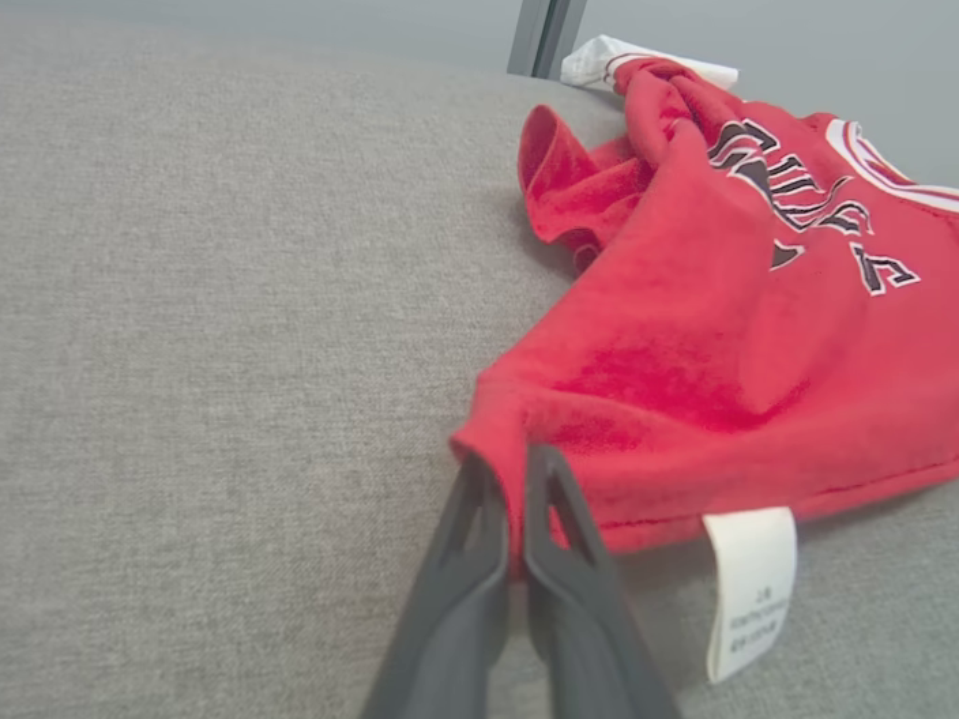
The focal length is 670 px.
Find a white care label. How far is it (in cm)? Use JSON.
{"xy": [753, 538], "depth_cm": 12.7}
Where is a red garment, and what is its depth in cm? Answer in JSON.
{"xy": [803, 347], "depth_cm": 20.5}
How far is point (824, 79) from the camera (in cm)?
80.0
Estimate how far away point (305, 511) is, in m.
0.14
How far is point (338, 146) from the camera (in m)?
0.26
